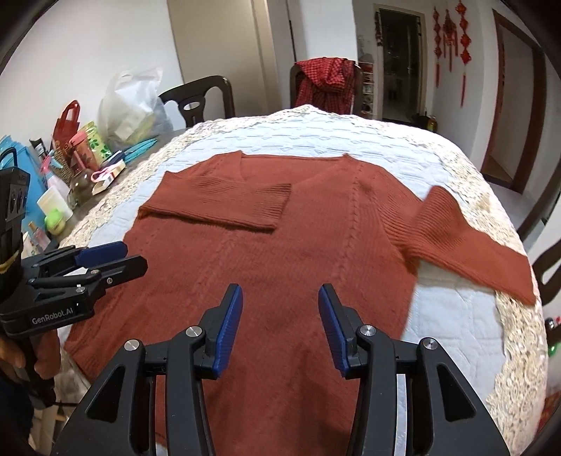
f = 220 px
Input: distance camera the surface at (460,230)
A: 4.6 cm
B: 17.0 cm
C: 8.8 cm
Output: B
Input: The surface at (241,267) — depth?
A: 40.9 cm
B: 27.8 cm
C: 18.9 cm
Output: C
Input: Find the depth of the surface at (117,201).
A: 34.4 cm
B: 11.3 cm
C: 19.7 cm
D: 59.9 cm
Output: A
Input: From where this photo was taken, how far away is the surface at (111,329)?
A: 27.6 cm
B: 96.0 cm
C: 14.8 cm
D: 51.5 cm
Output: C
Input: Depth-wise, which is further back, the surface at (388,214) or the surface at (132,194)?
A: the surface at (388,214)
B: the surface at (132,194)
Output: B
